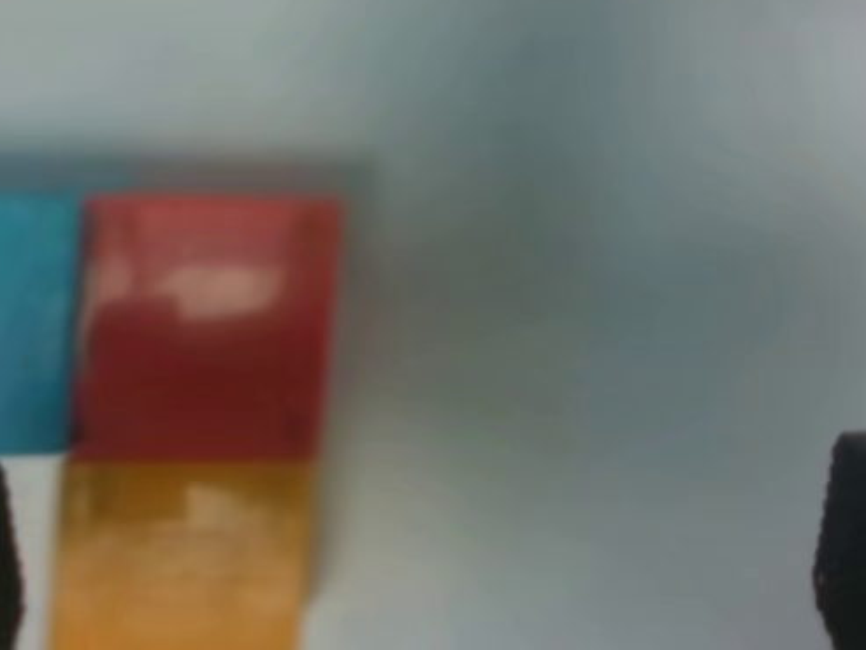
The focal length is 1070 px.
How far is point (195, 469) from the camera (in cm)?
18.3
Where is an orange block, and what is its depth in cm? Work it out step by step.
Position in the image: (183, 554)
Endpoints: (59, 555), (308, 557)
Size in pixels = √((308 − 59)² + (557 − 555)²) = 249 px
True size ≈ 4.3 cm
Distance = focal length × true size / size in pixels = 1070 × 4.3 / 249 = 18.5 cm
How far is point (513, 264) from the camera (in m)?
0.211
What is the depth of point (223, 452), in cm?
18.3
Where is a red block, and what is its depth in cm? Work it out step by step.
Position in the image: (208, 311)
Endpoints: (202, 460), (212, 197)
Size in pixels = √((212 − 202)² + (460 − 197)²) = 263 px
True size ≈ 4.5 cm
Distance = focal length × true size / size in pixels = 1070 × 4.5 / 263 = 18.3 cm
